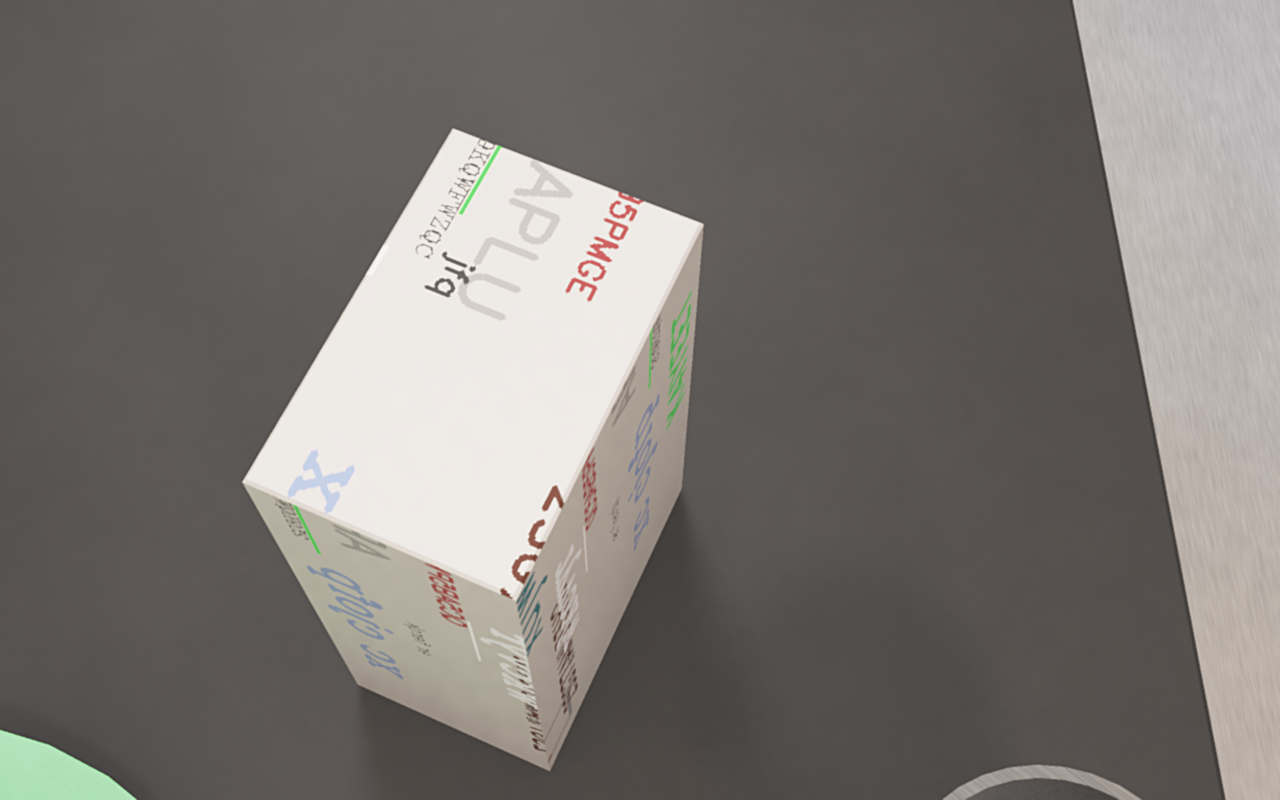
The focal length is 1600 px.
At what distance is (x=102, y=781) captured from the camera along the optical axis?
1.457 feet

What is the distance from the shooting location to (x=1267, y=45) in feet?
4.521

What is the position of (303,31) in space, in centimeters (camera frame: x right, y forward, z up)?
(-12.1, 57.5, 13.3)

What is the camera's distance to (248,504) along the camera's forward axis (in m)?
0.497

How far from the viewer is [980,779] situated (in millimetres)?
370

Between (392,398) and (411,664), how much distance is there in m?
0.104

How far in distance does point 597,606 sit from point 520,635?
0.283 feet

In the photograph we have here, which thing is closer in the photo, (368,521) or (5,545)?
(368,521)

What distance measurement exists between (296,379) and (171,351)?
4.3cm

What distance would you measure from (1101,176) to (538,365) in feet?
0.937

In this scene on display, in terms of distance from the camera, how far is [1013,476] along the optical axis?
1.649ft

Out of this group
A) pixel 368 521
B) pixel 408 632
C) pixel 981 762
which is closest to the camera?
pixel 368 521

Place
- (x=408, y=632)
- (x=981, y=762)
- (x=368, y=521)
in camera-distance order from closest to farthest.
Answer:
(x=368, y=521)
(x=408, y=632)
(x=981, y=762)

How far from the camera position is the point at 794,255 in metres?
0.536

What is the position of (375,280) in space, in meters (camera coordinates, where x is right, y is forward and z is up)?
(-0.058, 0.349, 0.026)

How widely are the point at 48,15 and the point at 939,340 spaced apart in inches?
13.31

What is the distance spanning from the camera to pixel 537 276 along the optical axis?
0.350 metres

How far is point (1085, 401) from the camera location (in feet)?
1.686

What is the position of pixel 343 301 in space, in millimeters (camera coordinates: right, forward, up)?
(-98, 528, 33)

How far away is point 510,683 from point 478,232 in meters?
0.110

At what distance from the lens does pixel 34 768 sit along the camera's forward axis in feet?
1.464

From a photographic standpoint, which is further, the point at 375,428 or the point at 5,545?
the point at 5,545
